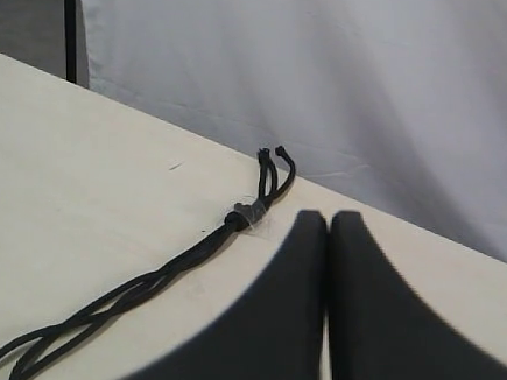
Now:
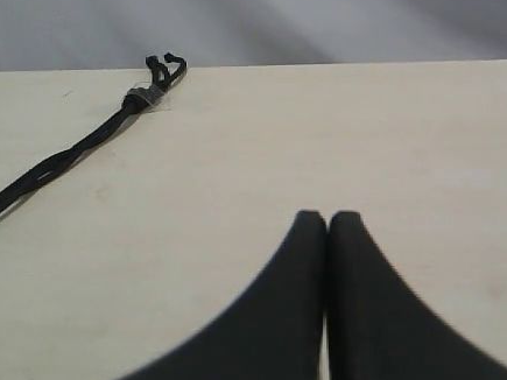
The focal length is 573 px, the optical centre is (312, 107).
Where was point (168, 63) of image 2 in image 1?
[279, 163]
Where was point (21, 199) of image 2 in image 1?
[104, 324]
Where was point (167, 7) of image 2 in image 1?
[290, 67]
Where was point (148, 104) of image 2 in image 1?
[249, 225]
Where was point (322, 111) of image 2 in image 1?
hidden
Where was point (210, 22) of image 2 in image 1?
[325, 97]
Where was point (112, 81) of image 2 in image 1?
[221, 166]
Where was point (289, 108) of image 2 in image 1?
hidden
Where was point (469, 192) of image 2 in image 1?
out of view
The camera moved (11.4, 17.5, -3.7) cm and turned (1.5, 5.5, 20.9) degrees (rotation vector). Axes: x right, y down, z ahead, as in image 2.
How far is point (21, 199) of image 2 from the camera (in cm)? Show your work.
Match in image 1: (104, 324)
Lens distortion: small
Without the rotation = (104, 324) rotated by (-1.5, -5.5, -20.9) degrees = (138, 422)
Shift in y = 422 - 199 = 223 px
Pixels from centre = 422 - 107 = 315 px
Depth = (focal length × move down - pixels from centre × move ahead) / shift = (573 × 17.5 - 315 × (-3.7)) / 223 = (10027.5 - (-1165.5)) / 223 = 11193 / 223 = 50.2 cm
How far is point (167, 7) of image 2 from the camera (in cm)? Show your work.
Match in image 1: (290, 67)
Lens distortion: small
Without the rotation = (290, 67) rotated by (-1.5, -5.5, -20.9) degrees = (226, 102)
Shift in y = 102 - 7 = 95 px
Pixels from centre = 102 - 107 = -5 px
Depth = (focal length × move down - pixels from centre × move ahead) / shift = (573 × 17.5 - (-5) × (-3.7)) / 95 = (10027.5 - 18.5) / 95 = 10009 / 95 = 105.4 cm
